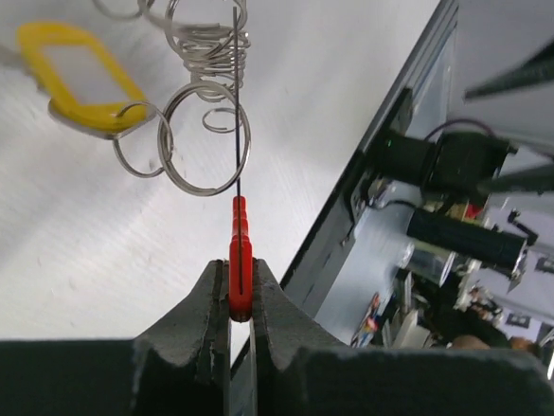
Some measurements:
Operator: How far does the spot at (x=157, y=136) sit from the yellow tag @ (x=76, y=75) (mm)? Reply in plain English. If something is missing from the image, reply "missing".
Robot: The segment joining the yellow tag @ (x=76, y=75) and the spot at (x=157, y=136) has a length of 53 mm.
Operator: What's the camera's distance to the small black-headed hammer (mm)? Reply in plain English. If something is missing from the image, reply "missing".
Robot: missing
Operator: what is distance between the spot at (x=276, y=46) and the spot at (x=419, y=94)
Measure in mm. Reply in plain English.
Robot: The segment joining the spot at (x=276, y=46) and the spot at (x=419, y=94) has a length of 411 mm.
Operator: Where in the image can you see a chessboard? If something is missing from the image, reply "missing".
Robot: missing
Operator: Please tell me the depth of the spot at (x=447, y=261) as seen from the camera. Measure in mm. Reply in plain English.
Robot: From the viewpoint of this photo, the spot at (x=447, y=261) is 937 mm away.
